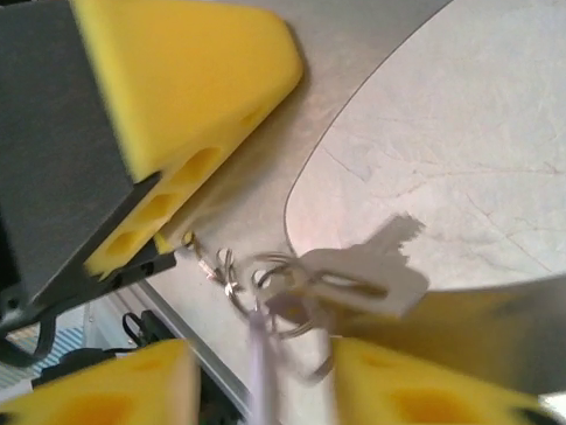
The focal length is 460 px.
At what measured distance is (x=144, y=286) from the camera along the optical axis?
1.932 feet

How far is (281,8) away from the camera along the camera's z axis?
0.293 ft

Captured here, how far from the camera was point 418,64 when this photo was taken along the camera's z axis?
27.6 centimetres

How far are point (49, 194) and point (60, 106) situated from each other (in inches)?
0.62

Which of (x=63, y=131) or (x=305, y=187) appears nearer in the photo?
(x=63, y=131)

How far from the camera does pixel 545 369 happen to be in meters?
0.229

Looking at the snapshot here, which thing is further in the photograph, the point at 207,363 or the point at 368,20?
the point at 207,363

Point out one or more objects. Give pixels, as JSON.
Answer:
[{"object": "key", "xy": [372, 272]}]

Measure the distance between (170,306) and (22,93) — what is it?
18.70 inches

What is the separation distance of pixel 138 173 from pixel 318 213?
27.5 cm

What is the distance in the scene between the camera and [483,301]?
0.251m

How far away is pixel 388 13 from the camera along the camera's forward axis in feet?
0.269

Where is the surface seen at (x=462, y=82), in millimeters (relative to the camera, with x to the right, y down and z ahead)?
(100, -73, 257)

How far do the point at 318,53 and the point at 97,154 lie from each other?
46mm

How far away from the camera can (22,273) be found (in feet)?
0.272

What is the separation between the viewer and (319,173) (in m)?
0.342

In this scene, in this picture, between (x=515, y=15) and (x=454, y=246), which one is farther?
(x=454, y=246)

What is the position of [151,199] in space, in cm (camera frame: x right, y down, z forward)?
(-2.4, -0.3, 8.3)
